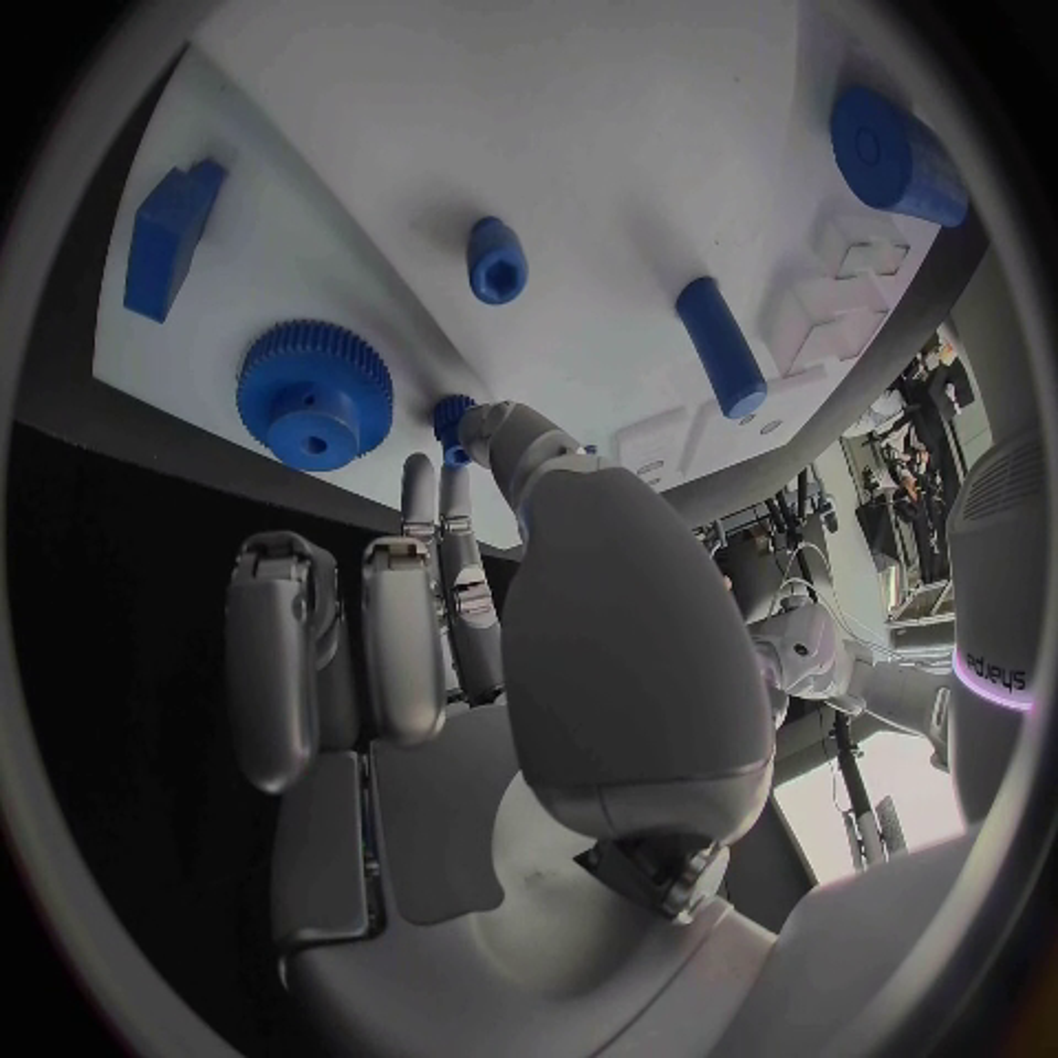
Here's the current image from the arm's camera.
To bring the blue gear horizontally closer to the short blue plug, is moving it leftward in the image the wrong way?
yes
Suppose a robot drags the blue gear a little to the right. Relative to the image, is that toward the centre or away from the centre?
toward the centre
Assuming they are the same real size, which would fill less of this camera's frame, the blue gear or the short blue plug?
the blue gear
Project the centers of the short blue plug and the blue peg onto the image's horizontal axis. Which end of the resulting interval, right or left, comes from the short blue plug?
left
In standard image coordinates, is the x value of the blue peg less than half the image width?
no
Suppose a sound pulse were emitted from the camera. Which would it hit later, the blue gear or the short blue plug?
the blue gear
